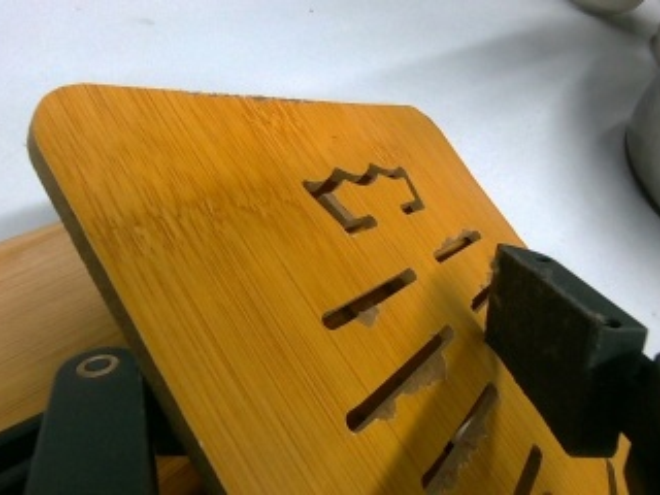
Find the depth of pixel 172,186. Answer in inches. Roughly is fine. 3
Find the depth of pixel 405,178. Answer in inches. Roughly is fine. 5
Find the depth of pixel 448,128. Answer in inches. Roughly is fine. 7
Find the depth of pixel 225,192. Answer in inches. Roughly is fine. 3
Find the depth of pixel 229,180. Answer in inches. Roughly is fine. 3
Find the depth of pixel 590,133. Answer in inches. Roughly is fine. 8
